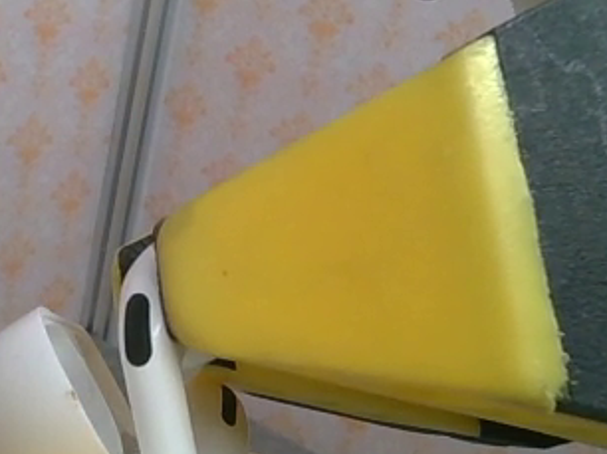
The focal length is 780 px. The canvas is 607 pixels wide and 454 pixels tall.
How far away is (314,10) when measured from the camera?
0.780m

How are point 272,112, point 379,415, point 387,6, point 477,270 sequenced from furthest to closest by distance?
point 272,112
point 387,6
point 379,415
point 477,270

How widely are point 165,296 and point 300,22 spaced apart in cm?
73.6

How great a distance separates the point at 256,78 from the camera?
32.13 inches

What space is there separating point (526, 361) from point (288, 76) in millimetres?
746

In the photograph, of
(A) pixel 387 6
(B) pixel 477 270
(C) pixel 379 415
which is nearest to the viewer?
(B) pixel 477 270

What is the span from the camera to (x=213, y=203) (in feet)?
0.266

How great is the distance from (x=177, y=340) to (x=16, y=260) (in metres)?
0.780

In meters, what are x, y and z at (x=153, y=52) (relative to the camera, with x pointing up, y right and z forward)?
(0.190, -0.164, 0.847)

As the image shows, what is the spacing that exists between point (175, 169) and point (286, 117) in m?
0.152

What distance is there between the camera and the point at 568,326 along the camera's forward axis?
7.4 cm

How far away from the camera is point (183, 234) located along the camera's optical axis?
0.269 feet

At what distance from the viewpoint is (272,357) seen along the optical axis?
0.258ft

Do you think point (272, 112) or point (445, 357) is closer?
point (445, 357)

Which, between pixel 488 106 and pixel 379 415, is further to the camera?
pixel 379 415

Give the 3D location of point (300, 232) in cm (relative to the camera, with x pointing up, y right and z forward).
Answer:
(-0.1, 0.0, 7.8)

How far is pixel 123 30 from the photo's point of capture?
33.22 inches

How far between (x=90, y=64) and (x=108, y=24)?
0.153ft

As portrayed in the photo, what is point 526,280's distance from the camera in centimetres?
7.3

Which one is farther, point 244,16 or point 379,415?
point 244,16

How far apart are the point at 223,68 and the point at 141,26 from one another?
0.102m

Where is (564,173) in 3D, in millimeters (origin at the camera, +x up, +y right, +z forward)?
(5, 24, 77)

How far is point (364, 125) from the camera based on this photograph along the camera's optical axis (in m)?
0.077
